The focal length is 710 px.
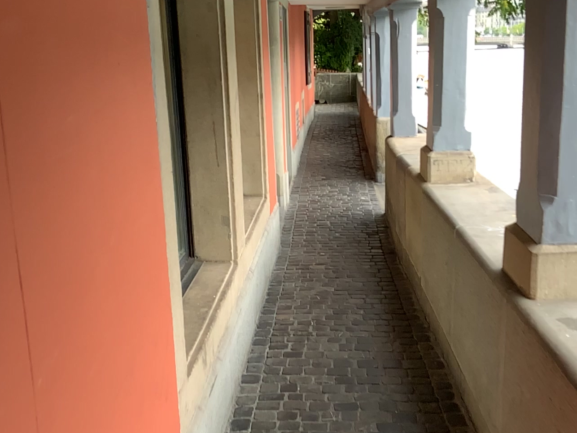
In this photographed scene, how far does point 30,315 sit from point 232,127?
2452 millimetres

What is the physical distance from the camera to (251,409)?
3022mm

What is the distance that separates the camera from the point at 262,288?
4.60 m

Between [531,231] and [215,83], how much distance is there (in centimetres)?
164

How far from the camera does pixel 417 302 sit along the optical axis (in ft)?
13.8

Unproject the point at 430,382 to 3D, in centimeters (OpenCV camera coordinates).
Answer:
(65, 76, 323)

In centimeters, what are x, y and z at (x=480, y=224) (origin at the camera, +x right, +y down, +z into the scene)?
(84, 4, 309)

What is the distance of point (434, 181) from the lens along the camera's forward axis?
4.17 metres

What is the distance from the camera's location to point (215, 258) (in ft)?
10.8

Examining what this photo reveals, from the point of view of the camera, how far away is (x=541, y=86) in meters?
2.23

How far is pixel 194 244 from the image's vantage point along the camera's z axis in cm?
302

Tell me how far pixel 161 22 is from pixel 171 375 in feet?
5.44

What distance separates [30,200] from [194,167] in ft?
6.88

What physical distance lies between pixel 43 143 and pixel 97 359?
483 mm

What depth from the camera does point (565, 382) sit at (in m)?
1.80

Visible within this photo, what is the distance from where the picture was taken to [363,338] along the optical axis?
375 centimetres

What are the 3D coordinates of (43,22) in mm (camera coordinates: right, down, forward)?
(-410, -324, 1210)
